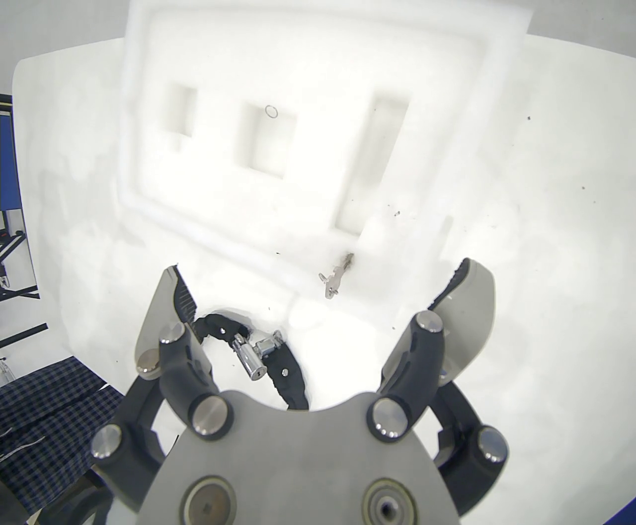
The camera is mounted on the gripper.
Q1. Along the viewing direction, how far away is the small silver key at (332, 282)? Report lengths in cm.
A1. 18.1 cm

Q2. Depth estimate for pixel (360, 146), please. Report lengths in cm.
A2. 15.9 cm

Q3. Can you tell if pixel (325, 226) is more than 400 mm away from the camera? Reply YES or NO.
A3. NO

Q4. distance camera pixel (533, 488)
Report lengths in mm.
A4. 197 mm

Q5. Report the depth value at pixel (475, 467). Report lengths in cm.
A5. 6.3 cm

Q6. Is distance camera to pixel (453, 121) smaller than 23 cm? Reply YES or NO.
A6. YES

